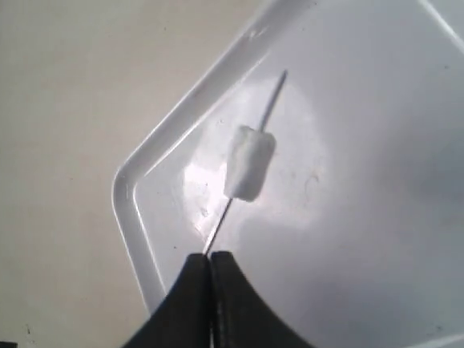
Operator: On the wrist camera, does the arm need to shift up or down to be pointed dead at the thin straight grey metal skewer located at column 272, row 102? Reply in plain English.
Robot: The gripper should go up.
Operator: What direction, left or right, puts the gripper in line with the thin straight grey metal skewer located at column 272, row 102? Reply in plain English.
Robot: Right, that's it.
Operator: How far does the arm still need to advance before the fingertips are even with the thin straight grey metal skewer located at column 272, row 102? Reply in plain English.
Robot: Close to 12.3 centimetres.
